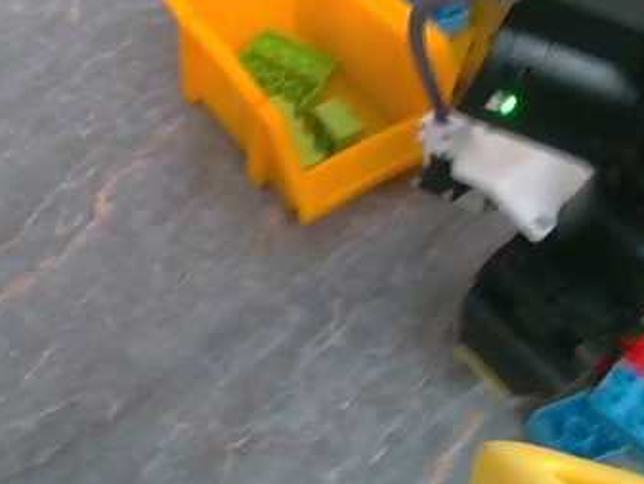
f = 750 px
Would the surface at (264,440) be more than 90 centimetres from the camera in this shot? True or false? false
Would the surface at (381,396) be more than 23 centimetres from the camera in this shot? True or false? true
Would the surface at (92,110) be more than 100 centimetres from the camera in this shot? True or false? false
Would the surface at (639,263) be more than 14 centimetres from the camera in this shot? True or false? true
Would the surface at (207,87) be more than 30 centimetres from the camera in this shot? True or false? true
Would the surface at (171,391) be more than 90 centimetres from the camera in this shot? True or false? false
